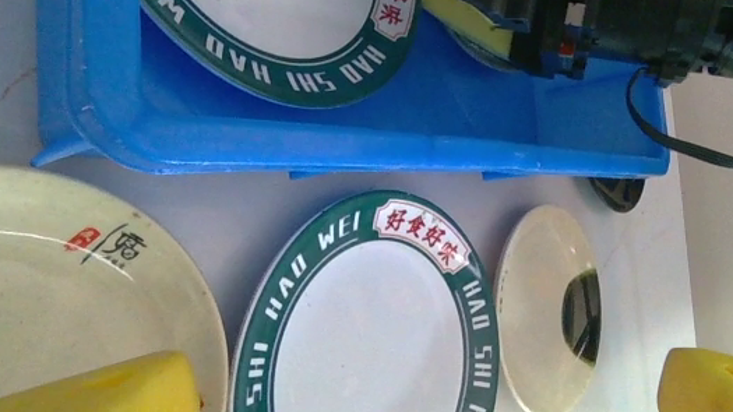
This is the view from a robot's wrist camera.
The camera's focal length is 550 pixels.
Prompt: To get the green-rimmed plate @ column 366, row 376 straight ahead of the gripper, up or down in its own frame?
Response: down

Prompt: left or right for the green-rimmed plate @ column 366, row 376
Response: left

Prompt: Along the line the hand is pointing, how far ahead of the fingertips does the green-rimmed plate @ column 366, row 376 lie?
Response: approx. 13.6 centimetres

